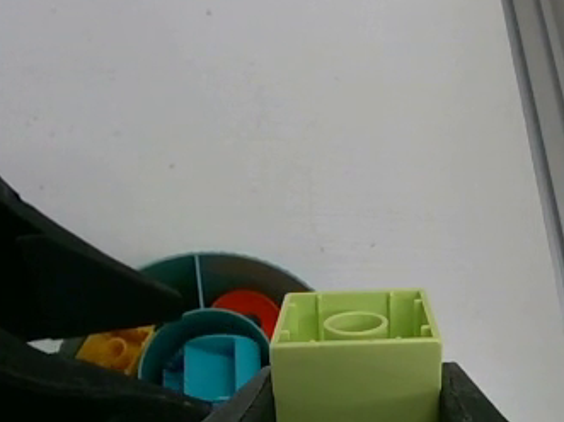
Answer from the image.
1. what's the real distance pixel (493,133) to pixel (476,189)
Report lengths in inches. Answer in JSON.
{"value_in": 2.4}
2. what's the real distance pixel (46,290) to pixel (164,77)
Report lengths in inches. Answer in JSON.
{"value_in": 11.3}
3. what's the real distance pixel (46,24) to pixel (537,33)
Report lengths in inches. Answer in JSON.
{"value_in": 16.5}
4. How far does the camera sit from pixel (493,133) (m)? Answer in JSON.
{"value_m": 0.540}
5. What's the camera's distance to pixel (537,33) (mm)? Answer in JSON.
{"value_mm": 622}
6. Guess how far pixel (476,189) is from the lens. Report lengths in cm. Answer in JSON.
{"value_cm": 51.0}
